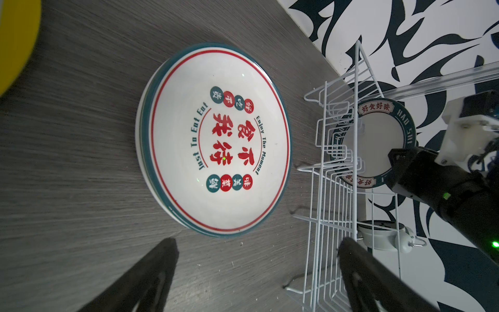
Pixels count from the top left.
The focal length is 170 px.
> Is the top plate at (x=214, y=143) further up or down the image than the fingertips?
The top plate at (x=214, y=143) is further up in the image.
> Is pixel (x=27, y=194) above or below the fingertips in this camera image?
In the camera image, pixel (x=27, y=194) is above the fingertips.
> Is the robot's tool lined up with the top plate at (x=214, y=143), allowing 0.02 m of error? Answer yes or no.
no
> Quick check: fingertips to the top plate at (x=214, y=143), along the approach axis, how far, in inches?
Close to 4.8 in.
